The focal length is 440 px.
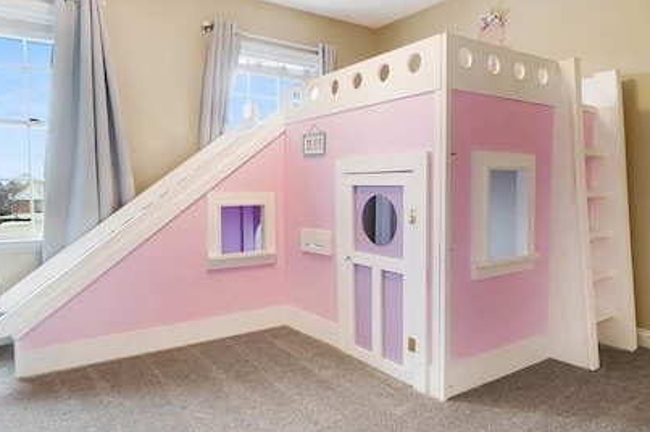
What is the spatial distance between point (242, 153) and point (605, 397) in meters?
2.44

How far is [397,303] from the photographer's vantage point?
2443 millimetres

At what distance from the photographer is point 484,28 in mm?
3535

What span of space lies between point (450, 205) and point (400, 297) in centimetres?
58

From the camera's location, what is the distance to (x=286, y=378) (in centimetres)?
242

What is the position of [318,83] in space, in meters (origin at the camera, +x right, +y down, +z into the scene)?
(-0.05, -0.91, 2.92)

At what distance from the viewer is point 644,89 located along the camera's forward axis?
8.97 ft

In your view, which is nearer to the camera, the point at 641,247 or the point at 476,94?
the point at 476,94

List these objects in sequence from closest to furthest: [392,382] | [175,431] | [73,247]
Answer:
1. [175,431]
2. [392,382]
3. [73,247]

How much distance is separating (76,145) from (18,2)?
1.01 metres

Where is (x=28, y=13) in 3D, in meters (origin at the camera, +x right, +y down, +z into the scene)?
(-1.99, -1.36, 2.81)

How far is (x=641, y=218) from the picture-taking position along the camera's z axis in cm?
283

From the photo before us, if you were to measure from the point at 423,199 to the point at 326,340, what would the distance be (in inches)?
48.3

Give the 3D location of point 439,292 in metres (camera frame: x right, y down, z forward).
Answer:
(0.55, 0.36, 2.19)

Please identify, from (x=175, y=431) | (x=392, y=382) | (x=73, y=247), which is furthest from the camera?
(x=73, y=247)

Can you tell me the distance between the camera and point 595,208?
287 centimetres

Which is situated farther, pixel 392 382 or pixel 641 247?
pixel 641 247

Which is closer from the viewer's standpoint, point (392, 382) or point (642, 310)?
point (392, 382)

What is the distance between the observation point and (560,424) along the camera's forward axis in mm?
1996

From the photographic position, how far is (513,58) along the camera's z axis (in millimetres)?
2380

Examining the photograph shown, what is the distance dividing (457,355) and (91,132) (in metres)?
2.63

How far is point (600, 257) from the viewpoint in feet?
9.37

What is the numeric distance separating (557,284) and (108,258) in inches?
103
